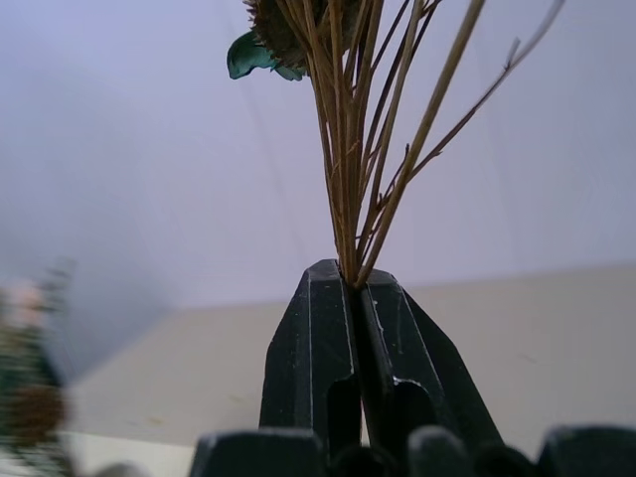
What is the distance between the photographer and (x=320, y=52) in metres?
0.082

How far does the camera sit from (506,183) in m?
0.593

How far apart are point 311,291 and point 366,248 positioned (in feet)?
0.060

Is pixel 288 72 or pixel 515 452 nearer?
pixel 515 452

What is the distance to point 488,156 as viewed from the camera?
0.586 m

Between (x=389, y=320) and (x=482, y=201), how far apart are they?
1.987 ft

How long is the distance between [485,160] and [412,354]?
594 millimetres

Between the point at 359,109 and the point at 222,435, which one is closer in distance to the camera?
the point at 222,435

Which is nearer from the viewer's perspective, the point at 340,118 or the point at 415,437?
the point at 415,437

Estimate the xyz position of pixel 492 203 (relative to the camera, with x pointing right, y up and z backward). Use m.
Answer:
(0.279, 0.054, -0.612)

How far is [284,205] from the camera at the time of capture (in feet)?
2.540

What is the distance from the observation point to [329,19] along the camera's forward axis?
0.080 m

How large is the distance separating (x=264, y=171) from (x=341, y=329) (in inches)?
28.37

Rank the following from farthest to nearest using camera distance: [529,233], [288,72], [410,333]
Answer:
[529,233]
[288,72]
[410,333]

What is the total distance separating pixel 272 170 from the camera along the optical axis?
0.758m

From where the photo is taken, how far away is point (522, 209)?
59.8cm

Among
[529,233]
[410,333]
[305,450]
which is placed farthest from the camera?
[529,233]

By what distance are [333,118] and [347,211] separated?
0.020 metres

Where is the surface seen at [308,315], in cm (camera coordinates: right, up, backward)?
(-0.1, -1.4, -7.1)

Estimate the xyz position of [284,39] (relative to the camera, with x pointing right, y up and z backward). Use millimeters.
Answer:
(-7, 46, -90)

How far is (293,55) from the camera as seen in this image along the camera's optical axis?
0.090 metres

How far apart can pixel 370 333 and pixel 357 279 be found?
17 mm

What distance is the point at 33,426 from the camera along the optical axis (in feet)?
0.883
